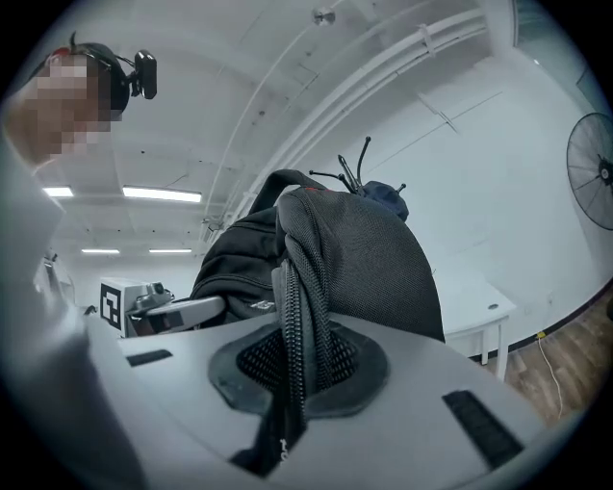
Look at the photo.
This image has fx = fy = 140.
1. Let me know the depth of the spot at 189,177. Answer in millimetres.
Approximately 2220 millimetres.
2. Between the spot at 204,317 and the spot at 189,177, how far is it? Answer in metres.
Approximately 3.315 metres.
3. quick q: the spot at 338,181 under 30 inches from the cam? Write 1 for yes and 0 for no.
0
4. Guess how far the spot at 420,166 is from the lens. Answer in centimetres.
Approximately 104.6 centimetres.
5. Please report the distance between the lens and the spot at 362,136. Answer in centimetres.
Approximately 142.5 centimetres.
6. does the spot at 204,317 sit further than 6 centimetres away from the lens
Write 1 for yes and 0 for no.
1
